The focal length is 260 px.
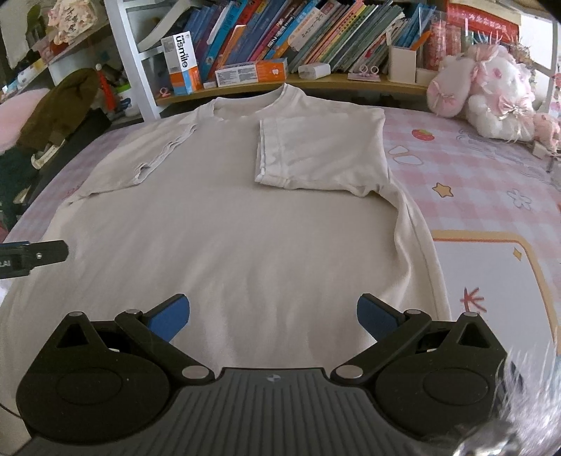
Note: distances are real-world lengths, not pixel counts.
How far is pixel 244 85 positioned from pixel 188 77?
0.421 ft

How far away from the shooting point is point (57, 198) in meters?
0.370

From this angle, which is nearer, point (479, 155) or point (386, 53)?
point (479, 155)

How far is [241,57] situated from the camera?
18.63 inches

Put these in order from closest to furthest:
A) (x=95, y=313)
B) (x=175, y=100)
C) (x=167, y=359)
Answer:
(x=167, y=359)
(x=95, y=313)
(x=175, y=100)

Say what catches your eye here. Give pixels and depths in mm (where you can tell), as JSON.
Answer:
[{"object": "shelf", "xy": [316, 84], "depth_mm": 435}, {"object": "pink plush toy", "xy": [491, 95]}]

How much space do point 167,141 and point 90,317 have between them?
0.315 meters

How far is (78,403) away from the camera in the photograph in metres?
0.035

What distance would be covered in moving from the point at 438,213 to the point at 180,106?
0.576m

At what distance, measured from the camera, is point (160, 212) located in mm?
274

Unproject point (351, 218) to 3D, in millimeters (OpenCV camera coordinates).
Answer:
(71, -13, 228)

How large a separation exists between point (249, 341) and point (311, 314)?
0.046 meters

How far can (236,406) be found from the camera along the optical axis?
0.045 metres

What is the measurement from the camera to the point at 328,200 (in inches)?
9.80

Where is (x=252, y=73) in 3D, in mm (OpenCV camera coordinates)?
(-41, -319, 451)

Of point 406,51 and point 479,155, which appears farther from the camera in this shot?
point 406,51

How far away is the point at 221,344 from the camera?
163mm

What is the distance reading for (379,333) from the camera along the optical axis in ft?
0.332
